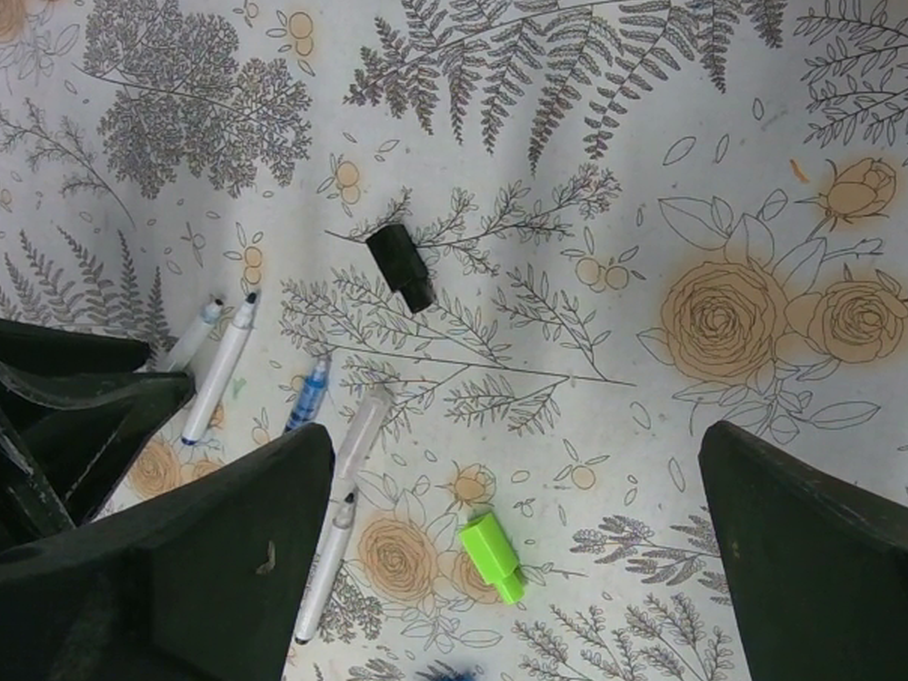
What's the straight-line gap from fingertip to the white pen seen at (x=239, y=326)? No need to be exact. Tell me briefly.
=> Around 7 in, I'd say.
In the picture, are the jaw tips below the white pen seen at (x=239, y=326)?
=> Yes.
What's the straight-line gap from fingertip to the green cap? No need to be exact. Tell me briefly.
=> Around 5 in, I'd say.
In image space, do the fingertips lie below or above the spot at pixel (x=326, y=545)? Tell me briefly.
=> The fingertips appear above the spot at pixel (x=326, y=545) in the picture.
